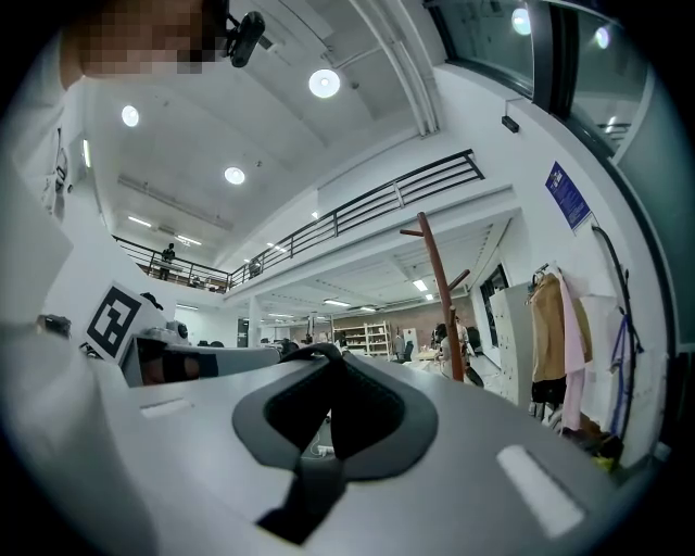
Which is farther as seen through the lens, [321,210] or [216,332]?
[216,332]

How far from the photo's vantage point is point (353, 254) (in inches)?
100.22

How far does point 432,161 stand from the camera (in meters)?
2.347

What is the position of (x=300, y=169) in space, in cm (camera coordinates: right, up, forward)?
(-137.6, 310.8, 420.7)

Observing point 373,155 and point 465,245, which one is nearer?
point 465,245

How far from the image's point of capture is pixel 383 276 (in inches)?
157.81

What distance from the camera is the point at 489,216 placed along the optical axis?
5.127 feet

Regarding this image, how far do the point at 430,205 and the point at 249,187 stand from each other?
518.3 centimetres

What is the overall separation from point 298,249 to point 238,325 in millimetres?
5264

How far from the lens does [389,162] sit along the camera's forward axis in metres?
2.936

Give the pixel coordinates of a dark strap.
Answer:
[332,354]

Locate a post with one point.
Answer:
(441,292)

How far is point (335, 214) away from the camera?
3.262m

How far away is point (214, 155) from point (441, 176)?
5579 mm

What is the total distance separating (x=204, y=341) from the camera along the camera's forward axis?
493.3cm

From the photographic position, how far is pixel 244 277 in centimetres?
512.4

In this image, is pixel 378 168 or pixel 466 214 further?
pixel 378 168

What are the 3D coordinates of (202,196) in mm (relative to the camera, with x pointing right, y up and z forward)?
(-4937, 2740, 4173)

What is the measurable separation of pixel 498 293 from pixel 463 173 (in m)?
1.908
